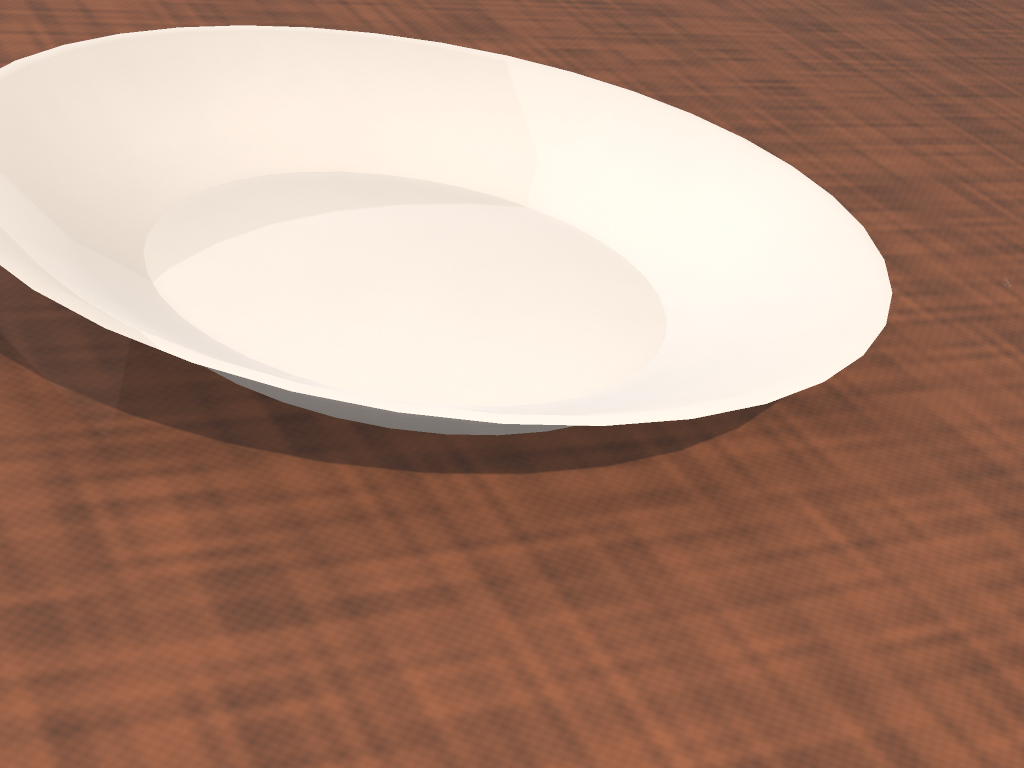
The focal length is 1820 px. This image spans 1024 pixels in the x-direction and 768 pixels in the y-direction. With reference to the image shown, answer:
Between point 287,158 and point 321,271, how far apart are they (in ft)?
0.17

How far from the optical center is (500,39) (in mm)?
518

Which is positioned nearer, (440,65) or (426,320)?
(426,320)

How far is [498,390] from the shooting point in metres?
0.32

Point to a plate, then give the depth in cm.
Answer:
[424, 230], 37.8 cm

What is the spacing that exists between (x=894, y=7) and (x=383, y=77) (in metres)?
0.27

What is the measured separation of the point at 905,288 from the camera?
0.41m

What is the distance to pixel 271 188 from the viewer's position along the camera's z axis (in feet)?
1.26

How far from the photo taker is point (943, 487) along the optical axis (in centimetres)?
32.7

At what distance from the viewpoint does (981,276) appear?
0.42m

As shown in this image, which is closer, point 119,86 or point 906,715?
point 906,715

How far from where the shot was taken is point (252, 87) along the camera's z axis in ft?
1.32

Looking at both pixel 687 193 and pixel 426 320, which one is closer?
pixel 426 320

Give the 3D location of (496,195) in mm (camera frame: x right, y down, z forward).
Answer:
(-3, -42, 401)

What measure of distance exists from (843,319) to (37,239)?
145 mm

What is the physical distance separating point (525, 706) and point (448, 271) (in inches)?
5.17

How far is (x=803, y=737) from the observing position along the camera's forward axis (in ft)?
0.83

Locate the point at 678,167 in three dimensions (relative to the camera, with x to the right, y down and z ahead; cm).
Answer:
(3.7, -4.8, 40.1)
